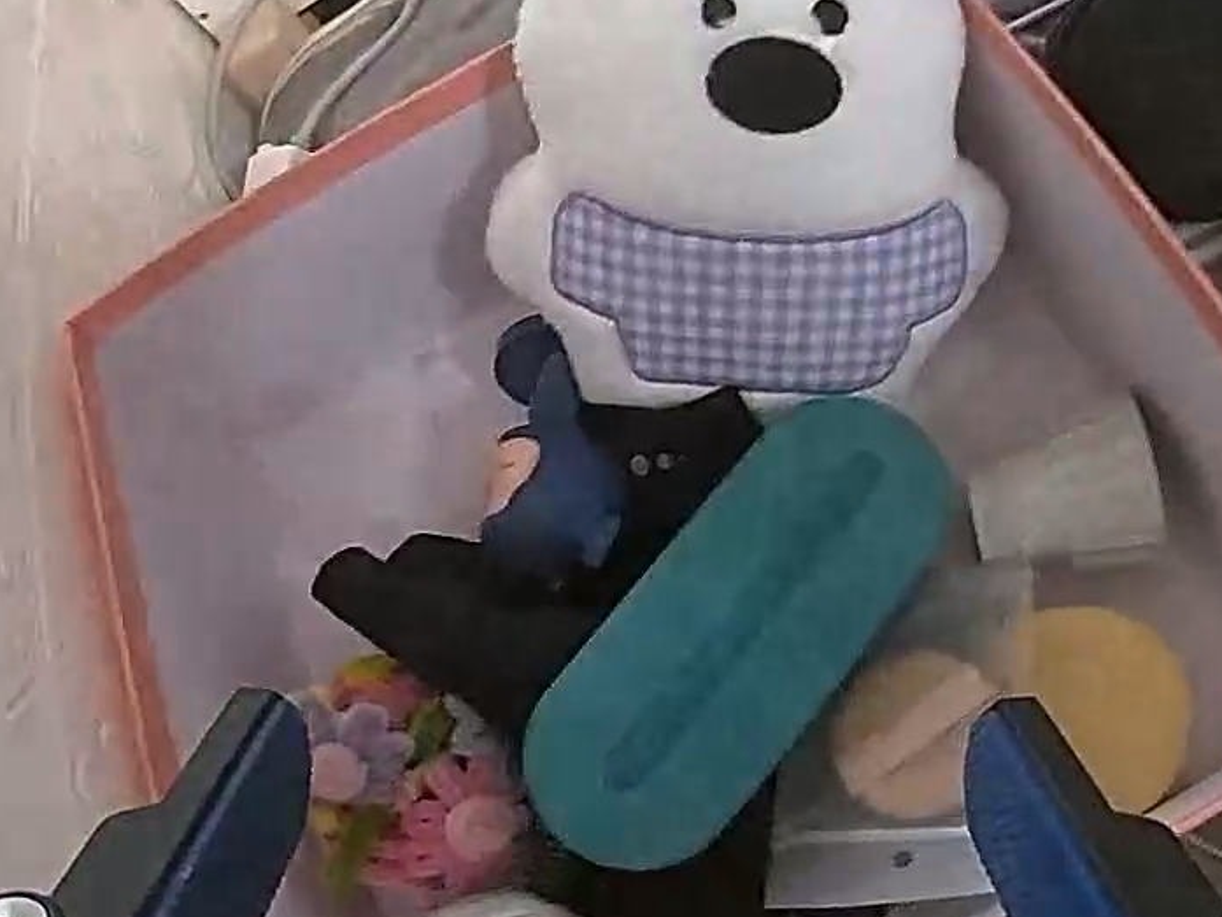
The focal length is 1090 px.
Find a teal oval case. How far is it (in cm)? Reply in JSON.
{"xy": [775, 590], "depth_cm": 30.6}
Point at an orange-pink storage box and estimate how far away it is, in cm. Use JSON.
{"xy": [288, 391], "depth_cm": 44.1}
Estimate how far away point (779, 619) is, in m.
0.300
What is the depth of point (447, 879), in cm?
30.9
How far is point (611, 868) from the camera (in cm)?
30.6
